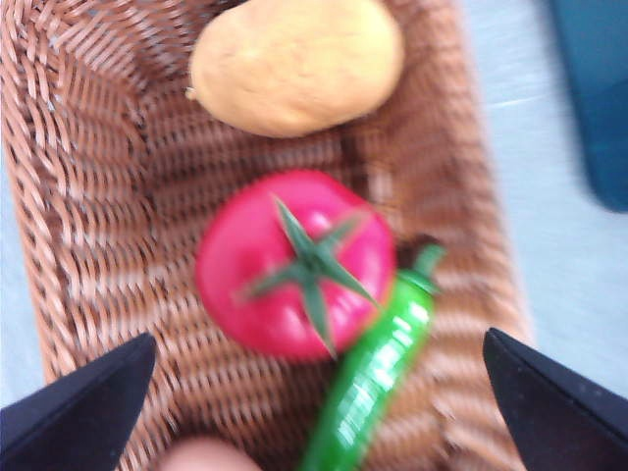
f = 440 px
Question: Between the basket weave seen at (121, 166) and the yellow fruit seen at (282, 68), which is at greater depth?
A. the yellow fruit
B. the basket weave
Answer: B

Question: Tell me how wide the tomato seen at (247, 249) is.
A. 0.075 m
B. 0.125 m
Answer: A

